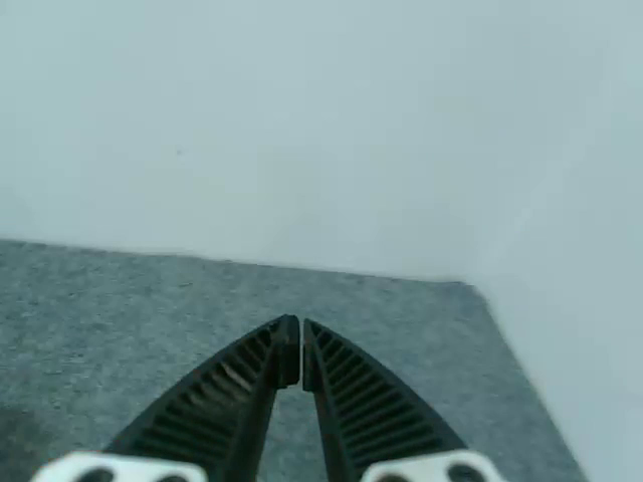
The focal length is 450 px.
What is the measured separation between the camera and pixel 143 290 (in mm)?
438

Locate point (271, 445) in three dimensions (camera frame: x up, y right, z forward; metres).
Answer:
(-0.166, -0.048, 0.371)

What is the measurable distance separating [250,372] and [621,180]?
18.84 inches

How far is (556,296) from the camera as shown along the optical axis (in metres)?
0.512

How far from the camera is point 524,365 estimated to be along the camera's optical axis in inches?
20.99

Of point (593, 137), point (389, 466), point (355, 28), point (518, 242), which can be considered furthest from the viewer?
point (518, 242)

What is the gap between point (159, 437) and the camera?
0.082 metres

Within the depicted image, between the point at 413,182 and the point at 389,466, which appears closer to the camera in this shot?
the point at 389,466

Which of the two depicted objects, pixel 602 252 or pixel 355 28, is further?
pixel 602 252

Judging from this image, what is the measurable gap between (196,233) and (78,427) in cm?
21.3

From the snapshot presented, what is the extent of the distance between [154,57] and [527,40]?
12.20 inches

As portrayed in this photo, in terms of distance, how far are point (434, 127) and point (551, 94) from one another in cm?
11.5

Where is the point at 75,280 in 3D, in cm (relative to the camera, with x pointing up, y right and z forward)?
(-3.6, -23.7, 42.4)

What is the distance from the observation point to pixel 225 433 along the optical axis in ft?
0.279

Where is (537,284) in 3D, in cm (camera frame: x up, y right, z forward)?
(-5.1, 24.4, 53.6)

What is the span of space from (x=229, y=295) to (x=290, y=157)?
0.156m

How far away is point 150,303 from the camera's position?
1.412ft

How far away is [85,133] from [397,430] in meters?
0.390

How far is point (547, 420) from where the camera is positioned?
484 mm

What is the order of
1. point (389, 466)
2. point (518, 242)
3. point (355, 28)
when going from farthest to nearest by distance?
point (518, 242)
point (355, 28)
point (389, 466)

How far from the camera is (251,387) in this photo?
0.098 metres

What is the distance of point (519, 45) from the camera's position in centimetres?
39.4

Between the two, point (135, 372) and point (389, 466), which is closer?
point (389, 466)
